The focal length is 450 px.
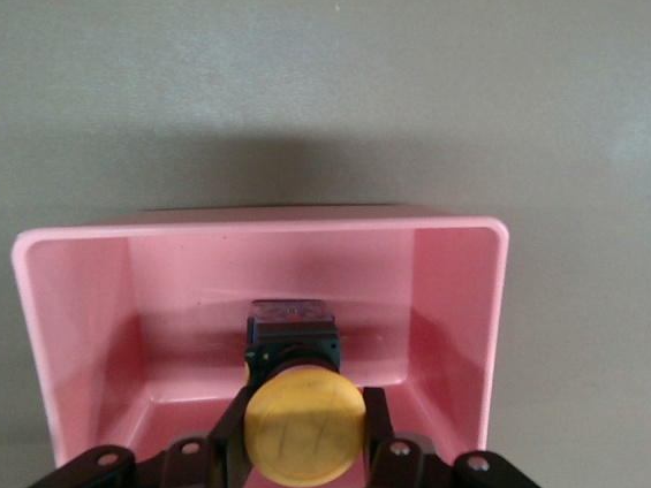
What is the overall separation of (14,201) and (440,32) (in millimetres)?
190

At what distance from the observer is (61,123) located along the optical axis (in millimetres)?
180

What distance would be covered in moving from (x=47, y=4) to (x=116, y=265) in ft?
0.33

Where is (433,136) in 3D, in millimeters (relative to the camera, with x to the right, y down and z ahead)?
(49, -49, 200)

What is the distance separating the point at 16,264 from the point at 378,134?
14.1 centimetres

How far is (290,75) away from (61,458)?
159 millimetres

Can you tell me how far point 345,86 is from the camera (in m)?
0.19

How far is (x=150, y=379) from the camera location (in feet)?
0.69

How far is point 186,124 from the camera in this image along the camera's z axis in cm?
18.6

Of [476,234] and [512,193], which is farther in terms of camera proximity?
[512,193]

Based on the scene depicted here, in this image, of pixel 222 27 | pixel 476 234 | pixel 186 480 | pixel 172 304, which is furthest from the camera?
pixel 172 304

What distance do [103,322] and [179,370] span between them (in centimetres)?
5.6

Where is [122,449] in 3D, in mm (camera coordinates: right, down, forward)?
(-52, 53, 115)

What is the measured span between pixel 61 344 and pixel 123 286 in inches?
1.96

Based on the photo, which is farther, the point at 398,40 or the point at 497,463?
the point at 398,40

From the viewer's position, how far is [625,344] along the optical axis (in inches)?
9.55

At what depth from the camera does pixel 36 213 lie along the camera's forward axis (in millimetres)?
186

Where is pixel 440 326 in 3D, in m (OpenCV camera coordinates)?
(0.049, 0.035, 0.187)

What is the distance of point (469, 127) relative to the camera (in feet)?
0.66

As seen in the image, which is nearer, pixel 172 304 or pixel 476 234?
pixel 476 234

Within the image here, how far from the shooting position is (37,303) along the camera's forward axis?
12.6 cm

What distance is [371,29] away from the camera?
0.610 ft

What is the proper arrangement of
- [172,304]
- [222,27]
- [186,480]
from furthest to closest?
[172,304] > [222,27] > [186,480]
